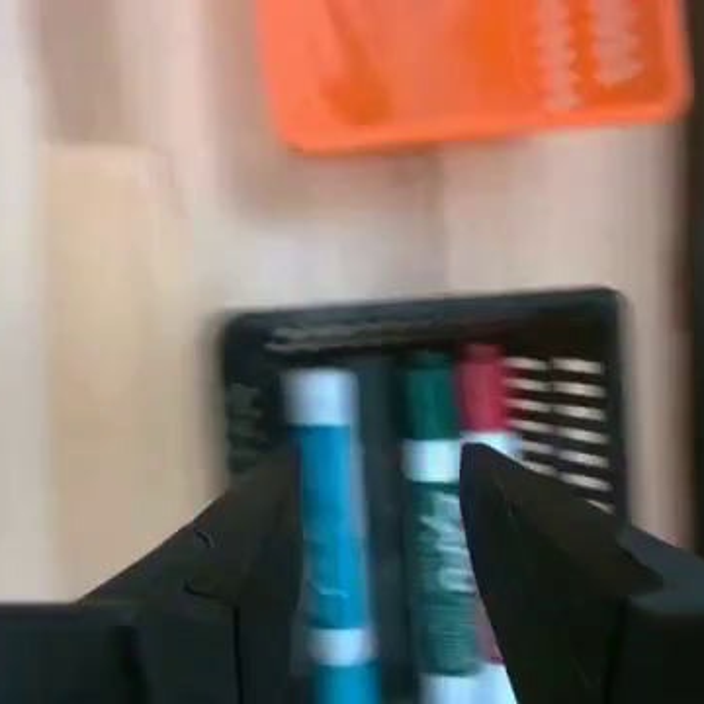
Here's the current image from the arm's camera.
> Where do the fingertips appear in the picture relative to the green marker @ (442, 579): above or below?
above
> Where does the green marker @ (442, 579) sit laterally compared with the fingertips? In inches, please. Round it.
1 in to the right
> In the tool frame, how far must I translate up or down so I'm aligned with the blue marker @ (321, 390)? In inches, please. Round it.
1 in down
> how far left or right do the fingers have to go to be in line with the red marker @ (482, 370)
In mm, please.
41 mm to the right
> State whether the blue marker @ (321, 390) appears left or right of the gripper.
left
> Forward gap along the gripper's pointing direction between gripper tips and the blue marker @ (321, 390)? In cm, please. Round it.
8 cm
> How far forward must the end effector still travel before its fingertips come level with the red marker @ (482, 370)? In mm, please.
95 mm
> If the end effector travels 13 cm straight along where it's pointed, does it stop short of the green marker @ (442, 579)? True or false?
false
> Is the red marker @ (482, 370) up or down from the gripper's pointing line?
down
